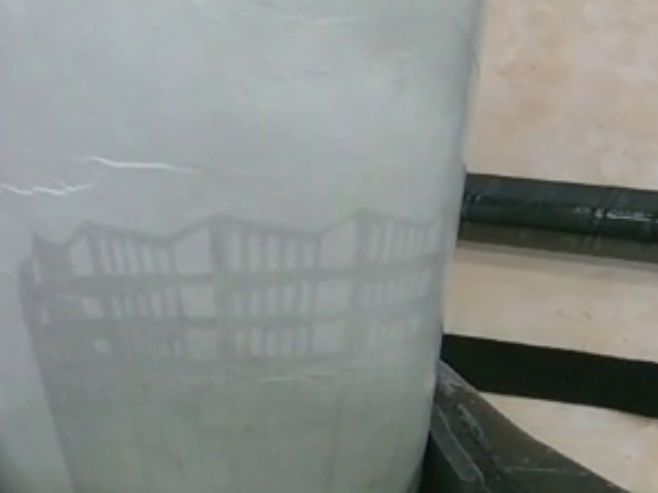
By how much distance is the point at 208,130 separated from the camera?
79 mm

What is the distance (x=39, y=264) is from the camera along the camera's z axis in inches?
3.35

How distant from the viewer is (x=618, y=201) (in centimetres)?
36.7

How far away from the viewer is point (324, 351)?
0.09 m

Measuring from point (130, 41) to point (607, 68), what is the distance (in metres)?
0.40

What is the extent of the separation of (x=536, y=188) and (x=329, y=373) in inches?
11.80

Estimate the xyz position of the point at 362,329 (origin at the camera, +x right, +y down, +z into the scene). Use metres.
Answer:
(0.003, 0.008, 0.090)

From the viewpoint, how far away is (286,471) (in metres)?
0.09

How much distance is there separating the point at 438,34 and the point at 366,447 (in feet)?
0.13

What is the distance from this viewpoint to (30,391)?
0.09 m

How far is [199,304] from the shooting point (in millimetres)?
84

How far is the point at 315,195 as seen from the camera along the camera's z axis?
8.3 centimetres

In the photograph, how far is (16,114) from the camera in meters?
0.08

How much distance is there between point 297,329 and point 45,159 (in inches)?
1.05

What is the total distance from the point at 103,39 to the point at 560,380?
288 millimetres

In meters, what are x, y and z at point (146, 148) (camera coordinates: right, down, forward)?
(-0.015, -0.008, 0.079)

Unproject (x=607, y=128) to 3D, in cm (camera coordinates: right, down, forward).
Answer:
(11.5, -4.9, 41.9)

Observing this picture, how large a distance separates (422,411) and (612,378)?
0.827ft
